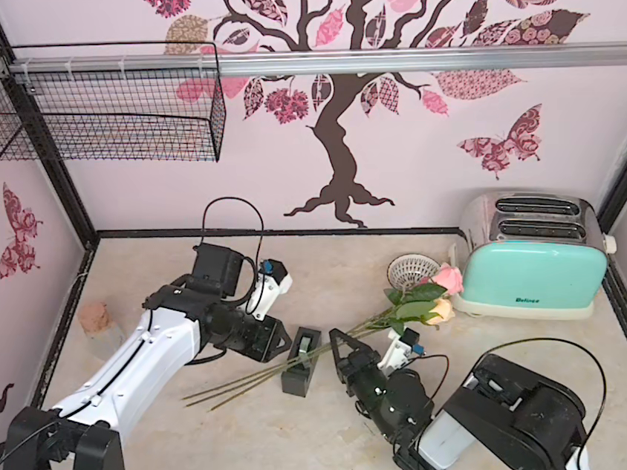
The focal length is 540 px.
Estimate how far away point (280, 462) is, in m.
0.898
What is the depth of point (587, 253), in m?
0.965
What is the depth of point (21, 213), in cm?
101.0
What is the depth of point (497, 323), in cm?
107.3
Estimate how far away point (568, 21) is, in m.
0.919
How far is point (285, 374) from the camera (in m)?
0.945
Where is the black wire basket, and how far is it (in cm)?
(117, 103), 95.7 cm
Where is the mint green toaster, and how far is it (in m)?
(531, 255), 0.975 m
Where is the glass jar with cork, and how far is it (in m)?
(96, 318), 0.948 m
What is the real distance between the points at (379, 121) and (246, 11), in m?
0.323
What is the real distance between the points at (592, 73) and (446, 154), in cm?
30.1
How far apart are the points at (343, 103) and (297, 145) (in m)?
0.132
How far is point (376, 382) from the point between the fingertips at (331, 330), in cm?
12.7
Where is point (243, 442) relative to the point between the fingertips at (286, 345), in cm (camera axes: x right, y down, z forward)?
-7.7, 17.2, 5.3
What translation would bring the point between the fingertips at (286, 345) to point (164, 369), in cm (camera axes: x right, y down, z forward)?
-10.7, -1.1, -30.5
